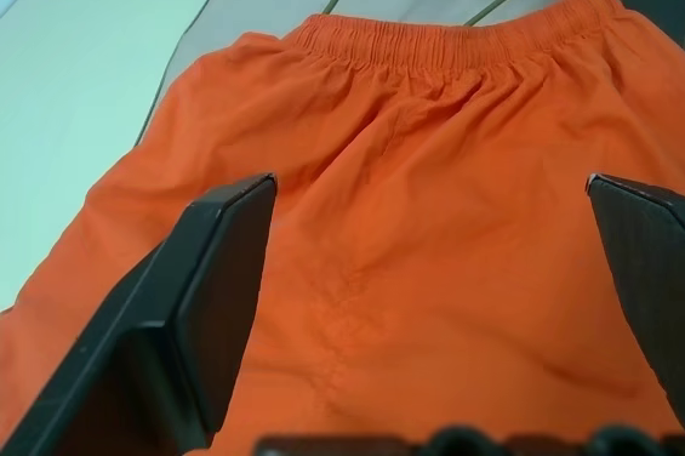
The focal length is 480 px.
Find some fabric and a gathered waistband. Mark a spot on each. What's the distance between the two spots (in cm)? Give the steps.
Fabric: pixel (438, 291), depth ≈ 23.1 cm
Gathered waistband: pixel (359, 40), depth ≈ 32.5 cm
Offset in the image plane ≈ 15.2 cm
Depth offset = 32.5 - 23.1 = 9.4 cm
Distance = √(offset in the image plane² + depth offset²) = √(15.2² + 9.4²) = 17.9 cm
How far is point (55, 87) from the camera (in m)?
0.516
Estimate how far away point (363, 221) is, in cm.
25.8
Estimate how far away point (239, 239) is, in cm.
8.1
